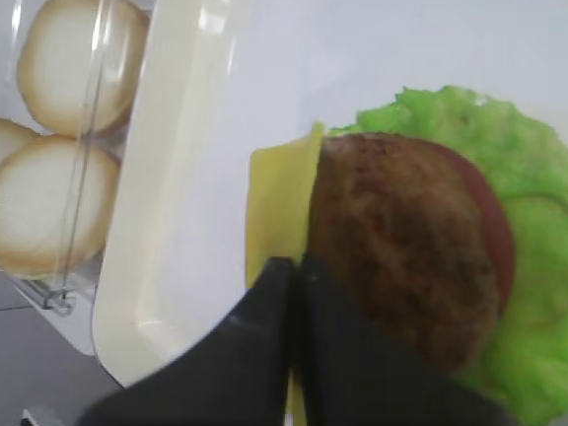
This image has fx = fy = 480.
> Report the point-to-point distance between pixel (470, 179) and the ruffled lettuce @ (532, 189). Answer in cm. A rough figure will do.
about 2 cm
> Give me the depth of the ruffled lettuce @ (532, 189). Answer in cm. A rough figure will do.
about 14 cm
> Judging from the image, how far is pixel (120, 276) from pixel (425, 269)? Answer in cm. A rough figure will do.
about 21 cm
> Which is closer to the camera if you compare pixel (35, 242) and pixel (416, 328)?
pixel (416, 328)
